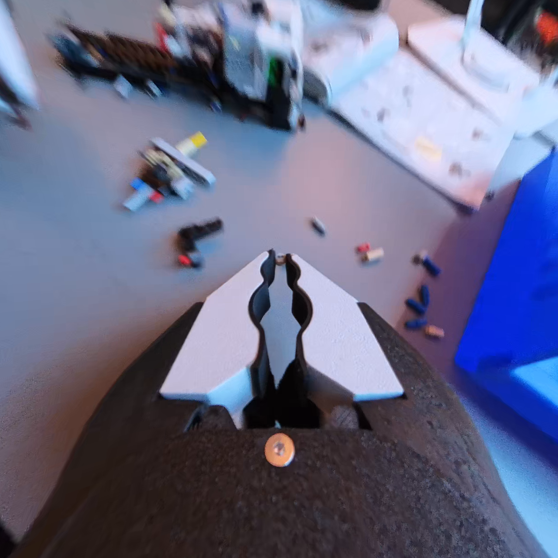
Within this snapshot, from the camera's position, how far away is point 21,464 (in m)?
0.122

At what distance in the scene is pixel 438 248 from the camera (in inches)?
8.71

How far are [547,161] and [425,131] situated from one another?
0.123 meters

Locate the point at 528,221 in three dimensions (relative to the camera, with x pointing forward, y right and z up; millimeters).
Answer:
(209, 218, 49)

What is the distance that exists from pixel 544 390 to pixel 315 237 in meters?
0.164

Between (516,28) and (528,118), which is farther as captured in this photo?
(516,28)

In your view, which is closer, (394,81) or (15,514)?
(15,514)

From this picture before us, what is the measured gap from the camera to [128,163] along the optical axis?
0.653 feet

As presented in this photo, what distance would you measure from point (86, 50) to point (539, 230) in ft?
1.311

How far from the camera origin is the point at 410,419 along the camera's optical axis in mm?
57

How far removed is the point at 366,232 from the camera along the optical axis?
0.703 ft

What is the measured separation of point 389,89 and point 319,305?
0.332 metres

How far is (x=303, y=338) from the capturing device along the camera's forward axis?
0.079 m

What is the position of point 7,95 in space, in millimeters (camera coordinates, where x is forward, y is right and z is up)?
(108, -115, 78)

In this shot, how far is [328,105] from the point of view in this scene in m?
0.259

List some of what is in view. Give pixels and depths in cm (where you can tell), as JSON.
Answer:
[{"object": "black angled beam", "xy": [197, 233], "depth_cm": 16.8}, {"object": "part-built truck model", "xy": [259, 61], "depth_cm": 19.2}, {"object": "yellow axle", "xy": [174, 173], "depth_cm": 18.9}, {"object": "open instruction booklet", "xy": [417, 128], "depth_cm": 27.9}, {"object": "small grey bush", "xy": [279, 258]}]

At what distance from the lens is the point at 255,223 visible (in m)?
0.199

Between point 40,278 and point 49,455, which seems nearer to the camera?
point 49,455
